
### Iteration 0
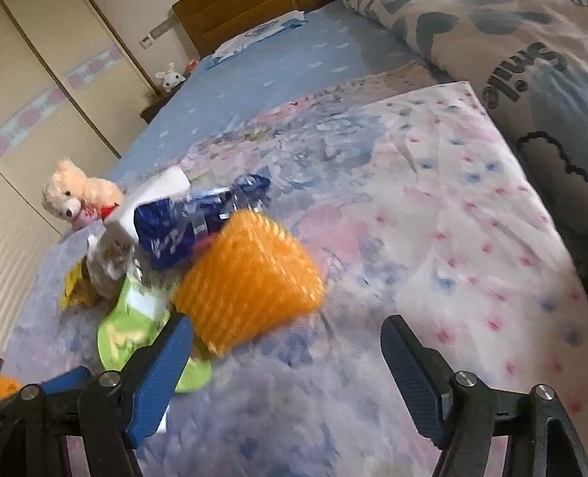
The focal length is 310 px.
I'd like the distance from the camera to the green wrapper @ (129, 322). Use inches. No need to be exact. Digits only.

7

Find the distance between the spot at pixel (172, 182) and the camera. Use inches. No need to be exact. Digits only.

10

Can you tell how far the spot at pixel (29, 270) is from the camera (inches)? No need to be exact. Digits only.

43

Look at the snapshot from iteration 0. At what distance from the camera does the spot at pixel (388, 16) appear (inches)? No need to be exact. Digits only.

27

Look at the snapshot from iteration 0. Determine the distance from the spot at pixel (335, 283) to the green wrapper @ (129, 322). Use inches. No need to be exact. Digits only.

5


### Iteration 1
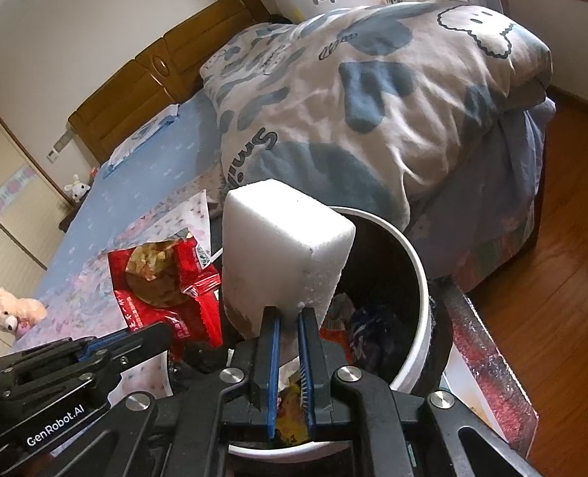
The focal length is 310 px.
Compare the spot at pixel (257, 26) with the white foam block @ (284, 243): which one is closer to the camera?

white foam block @ (284, 243)

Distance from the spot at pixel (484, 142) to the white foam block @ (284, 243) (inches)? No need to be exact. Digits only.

19

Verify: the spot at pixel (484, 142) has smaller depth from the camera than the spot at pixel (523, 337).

Yes

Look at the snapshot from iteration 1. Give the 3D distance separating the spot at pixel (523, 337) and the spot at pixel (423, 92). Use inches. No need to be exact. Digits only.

25

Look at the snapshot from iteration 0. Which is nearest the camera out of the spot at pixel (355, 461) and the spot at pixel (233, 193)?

spot at pixel (355, 461)

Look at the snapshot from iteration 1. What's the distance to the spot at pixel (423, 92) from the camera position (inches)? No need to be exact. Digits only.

12

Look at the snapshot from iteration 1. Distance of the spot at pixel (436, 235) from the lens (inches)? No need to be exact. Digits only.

18

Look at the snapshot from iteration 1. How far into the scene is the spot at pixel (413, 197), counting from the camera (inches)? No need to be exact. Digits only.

13

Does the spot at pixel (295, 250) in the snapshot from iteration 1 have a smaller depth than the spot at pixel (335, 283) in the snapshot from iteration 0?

Yes

